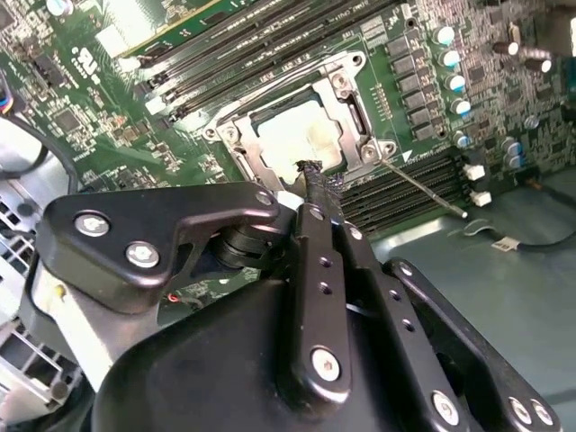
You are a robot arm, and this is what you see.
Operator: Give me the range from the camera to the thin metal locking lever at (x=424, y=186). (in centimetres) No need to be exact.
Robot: 23 cm, roughly.
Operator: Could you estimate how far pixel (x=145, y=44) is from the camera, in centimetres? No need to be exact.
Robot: It's roughly 16 cm from the lens.
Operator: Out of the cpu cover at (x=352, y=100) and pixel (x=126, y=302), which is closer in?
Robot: Pretty sure it's pixel (x=126, y=302).
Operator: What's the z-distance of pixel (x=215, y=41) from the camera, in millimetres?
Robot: About 186 mm.
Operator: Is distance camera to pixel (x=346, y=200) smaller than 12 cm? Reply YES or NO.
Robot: NO
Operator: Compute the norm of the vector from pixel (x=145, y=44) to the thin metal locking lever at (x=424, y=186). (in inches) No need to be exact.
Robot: Straight line: 7 in.
